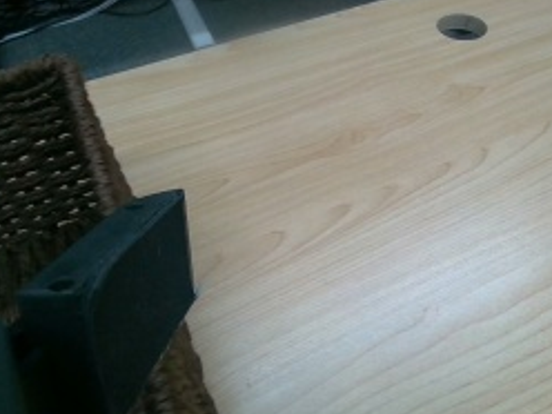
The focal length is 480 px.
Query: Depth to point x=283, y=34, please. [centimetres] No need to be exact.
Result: 47cm
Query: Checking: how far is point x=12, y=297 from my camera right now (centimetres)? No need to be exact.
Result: 31cm
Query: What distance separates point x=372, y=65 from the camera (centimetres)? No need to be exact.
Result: 43cm
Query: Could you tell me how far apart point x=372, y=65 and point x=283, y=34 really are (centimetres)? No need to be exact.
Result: 10cm
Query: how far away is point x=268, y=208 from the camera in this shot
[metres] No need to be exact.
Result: 0.34m
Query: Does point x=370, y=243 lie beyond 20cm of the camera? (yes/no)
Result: yes
